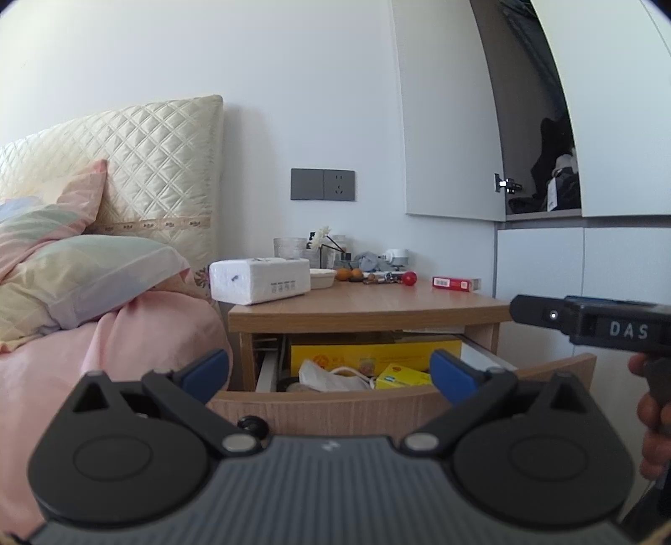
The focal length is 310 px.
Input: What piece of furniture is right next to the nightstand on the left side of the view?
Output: a bed
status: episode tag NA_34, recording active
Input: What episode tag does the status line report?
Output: The episode tag is NA_34.
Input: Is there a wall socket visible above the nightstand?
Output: Yes, there's a grey socket panel on the wall above it.
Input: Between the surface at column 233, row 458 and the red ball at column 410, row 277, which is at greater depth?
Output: The red ball at column 410, row 277 lies farther out.
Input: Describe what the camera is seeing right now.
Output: A gripper faces a wooden bedside table with small items on top and more inside its lower compartment, with a pink-covered bed on the left and white cabinets on the right.
